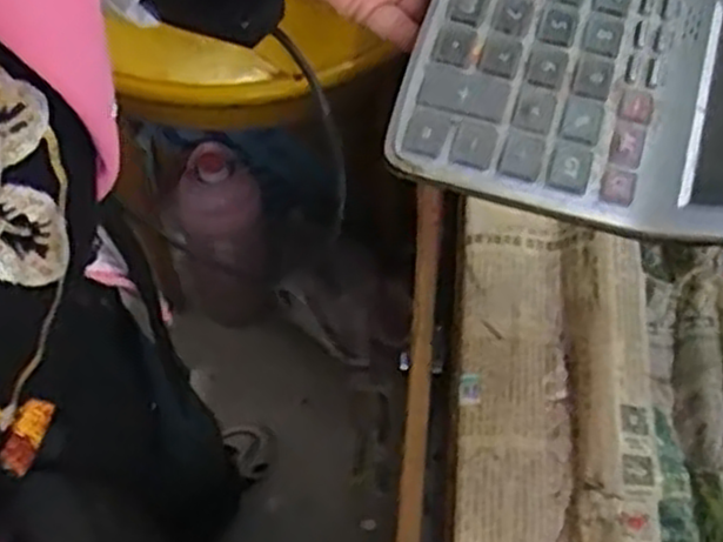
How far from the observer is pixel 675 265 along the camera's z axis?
1.678ft

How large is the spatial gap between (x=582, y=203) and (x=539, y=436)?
16.3cm

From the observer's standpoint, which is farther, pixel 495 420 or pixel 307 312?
pixel 307 312

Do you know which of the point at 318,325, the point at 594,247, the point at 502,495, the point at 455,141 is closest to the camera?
the point at 455,141

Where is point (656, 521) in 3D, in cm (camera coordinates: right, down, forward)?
(14.8, 12.6, 42.8)

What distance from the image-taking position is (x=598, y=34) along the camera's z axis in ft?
1.291

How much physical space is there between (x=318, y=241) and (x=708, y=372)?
1.059 metres

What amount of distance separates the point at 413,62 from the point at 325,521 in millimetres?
1111

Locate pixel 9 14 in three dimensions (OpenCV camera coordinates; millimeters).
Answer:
(-99, -73, 270)

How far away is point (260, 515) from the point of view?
4.630 ft

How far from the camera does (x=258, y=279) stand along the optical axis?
1.569m

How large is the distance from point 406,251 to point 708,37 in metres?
1.115

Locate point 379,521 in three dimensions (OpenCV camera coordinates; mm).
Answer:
(30, 388, 1371)

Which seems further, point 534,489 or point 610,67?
point 534,489

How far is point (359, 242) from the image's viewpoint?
1.548m

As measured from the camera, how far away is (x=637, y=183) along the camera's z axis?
1.189ft

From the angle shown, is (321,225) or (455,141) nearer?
(455,141)

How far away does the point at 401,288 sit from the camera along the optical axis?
1519mm

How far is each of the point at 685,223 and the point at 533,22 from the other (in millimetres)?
118

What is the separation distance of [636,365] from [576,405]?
4.0 cm

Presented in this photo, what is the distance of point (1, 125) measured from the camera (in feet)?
0.921

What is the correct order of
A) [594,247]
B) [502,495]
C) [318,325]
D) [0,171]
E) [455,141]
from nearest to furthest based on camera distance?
1. [0,171]
2. [455,141]
3. [502,495]
4. [594,247]
5. [318,325]

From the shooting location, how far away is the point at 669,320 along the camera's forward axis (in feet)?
1.623
